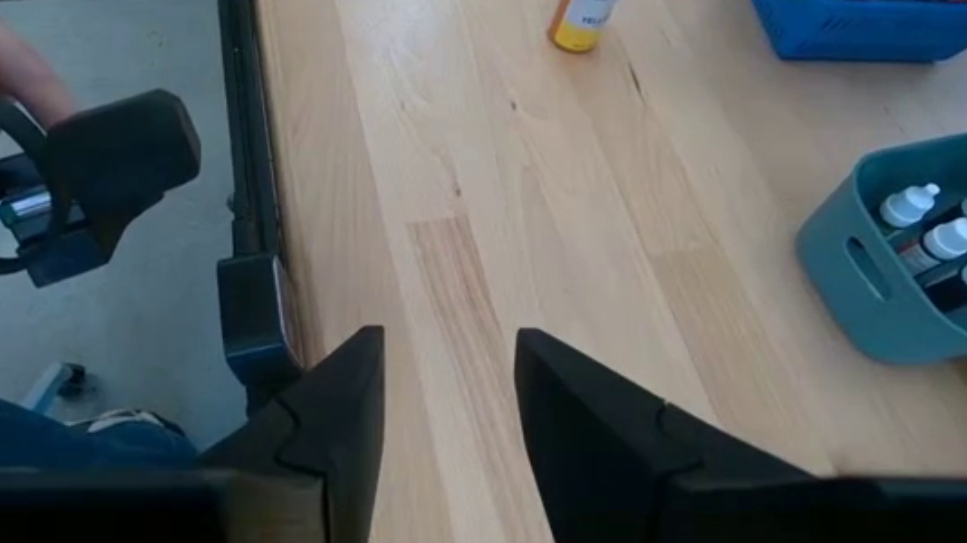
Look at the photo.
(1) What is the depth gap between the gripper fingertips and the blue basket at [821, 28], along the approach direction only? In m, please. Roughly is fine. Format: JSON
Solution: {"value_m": 0.30}
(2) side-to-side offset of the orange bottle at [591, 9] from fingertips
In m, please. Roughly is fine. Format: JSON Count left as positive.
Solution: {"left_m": -0.11}
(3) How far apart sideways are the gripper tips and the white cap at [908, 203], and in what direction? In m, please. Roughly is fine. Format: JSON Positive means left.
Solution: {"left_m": -0.25}
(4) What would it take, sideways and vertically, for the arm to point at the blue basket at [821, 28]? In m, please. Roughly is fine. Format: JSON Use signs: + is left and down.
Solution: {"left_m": -0.25, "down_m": -0.06}
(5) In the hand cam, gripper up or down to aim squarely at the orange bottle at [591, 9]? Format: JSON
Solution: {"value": "up"}
